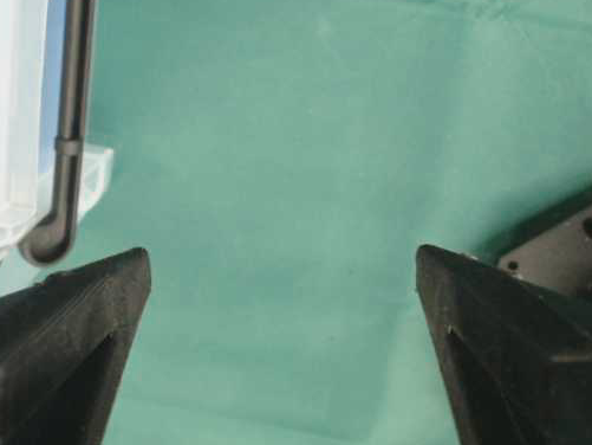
What depth would a depth sensor at the camera report for pixel (473, 154)?
Options: 37.9 centimetres | 62.1 centimetres
37.9 centimetres
Could you estimate how far pixel (358, 200) is from the camera?
Options: 67.8 centimetres | 39.0 centimetres
39.0 centimetres
From where the camera is, is pixel (46, 321) the more distant one compared to pixel (446, 165)?
Options: No | Yes
No
Is the separation between pixel (466, 180) and the camera under 66 centimetres?
Options: No | Yes
Yes
Estimate the distance that separates pixel (326, 64) and pixel (446, 165).
Options: 15.5 centimetres | 31.3 centimetres | 7.7 centimetres
7.7 centimetres
